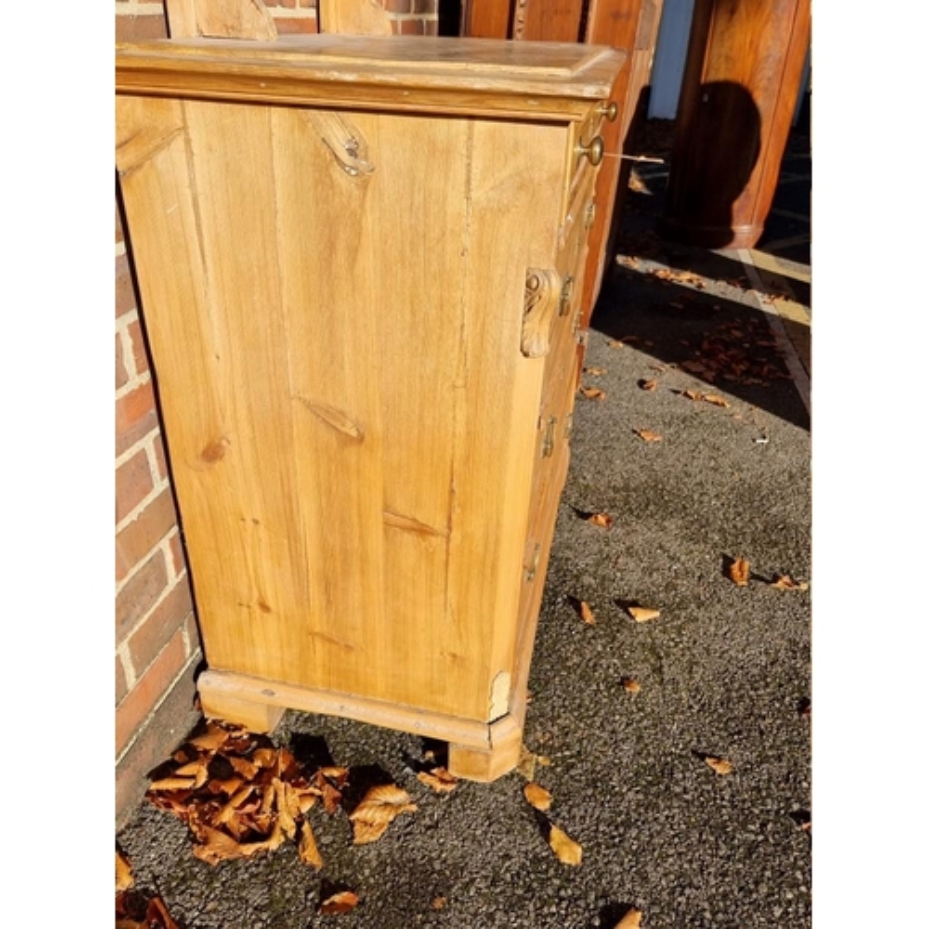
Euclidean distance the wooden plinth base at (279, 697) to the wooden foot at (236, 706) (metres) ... 0.07
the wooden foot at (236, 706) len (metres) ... 0.12
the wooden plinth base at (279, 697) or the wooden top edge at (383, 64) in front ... wooden top edge
